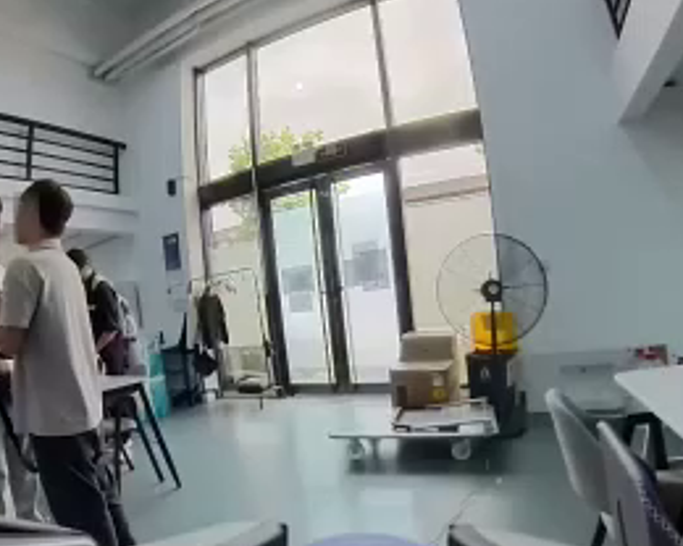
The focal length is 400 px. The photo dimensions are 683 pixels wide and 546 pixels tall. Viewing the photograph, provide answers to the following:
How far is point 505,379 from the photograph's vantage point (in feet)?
9.607

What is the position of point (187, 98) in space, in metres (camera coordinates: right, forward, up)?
(-2.031, 5.056, 2.343)

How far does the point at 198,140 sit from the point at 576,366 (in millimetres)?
5083

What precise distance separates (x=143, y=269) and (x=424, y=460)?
4.427 m

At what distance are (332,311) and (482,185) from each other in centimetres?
200.3

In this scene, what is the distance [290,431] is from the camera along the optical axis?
321.7 centimetres

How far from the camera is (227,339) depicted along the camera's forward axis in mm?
4697

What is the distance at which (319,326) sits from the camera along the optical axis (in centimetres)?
436.4

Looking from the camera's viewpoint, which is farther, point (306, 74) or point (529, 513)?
point (306, 74)

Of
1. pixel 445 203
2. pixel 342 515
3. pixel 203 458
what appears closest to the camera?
pixel 342 515

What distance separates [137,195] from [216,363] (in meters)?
2.566

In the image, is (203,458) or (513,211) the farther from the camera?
(513,211)

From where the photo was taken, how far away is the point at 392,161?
403.3cm

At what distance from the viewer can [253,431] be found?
3.294m

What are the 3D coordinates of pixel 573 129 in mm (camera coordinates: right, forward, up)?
(1970, 3090, 1291)

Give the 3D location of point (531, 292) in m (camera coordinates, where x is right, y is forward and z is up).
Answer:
(1.613, 3.165, -0.139)

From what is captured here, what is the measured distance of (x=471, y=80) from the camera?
3727 millimetres

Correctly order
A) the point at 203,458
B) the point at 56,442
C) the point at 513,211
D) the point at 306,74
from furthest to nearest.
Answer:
the point at 306,74 → the point at 513,211 → the point at 203,458 → the point at 56,442

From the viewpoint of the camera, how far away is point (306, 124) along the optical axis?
450.3 cm

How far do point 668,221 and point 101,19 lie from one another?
7.013m

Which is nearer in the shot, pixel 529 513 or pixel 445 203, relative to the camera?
pixel 529 513

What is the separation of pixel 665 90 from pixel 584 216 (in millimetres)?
1382

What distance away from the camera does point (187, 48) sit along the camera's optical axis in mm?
4896
